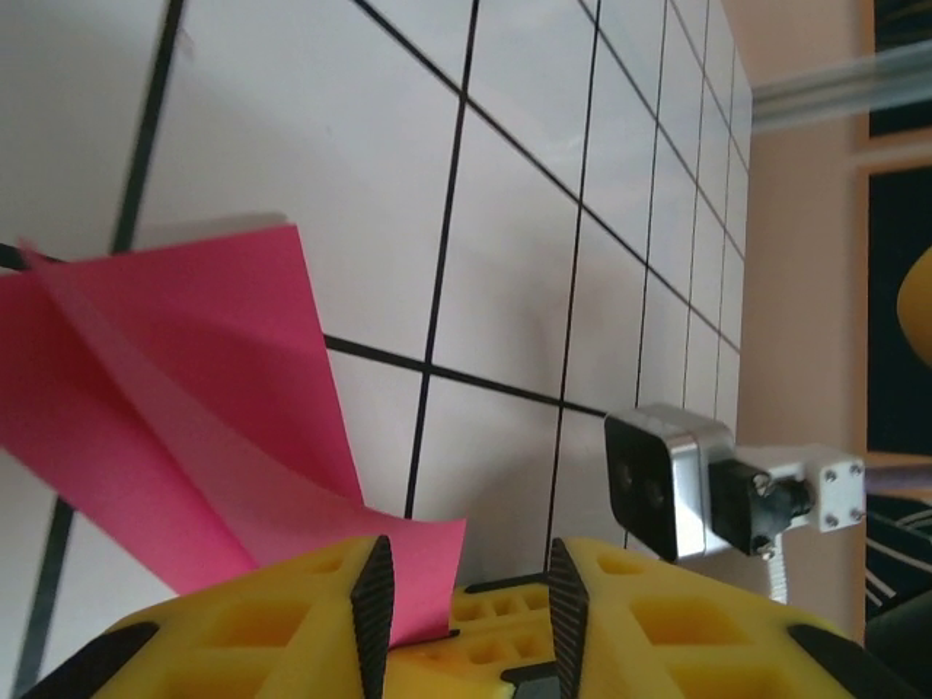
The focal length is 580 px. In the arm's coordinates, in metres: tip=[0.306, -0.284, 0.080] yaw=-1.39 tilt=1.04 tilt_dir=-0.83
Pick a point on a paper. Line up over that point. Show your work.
Paper: at (198, 372)
Going straight down, the gripper lands at: (223, 502)
Offset right in the image ≈ -0.006 m
Offset up in the image ≈ 0.031 m
Image right, in the arm's axes = (cos(yaw), sin(yaw)) = (cos(-1.39), sin(-1.39)) = (0.180, -0.984)
Image up, in the arm's axes = (-sin(yaw), cos(yaw)) = (0.984, 0.180)
Move = offset right × image right + offset up × image up = -0.006 × (0.180, -0.984) + 0.031 × (0.984, 0.180) = (0.029, 0.011) m
New position = tip + move = (0.306, -0.284) + (0.029, 0.011) = (0.335, -0.273) m
Distance to move = √(0.029² + 0.011²) = 0.031 m
Lined up already (within 0.02 m)? 0.031 ≥ 0.02, so no
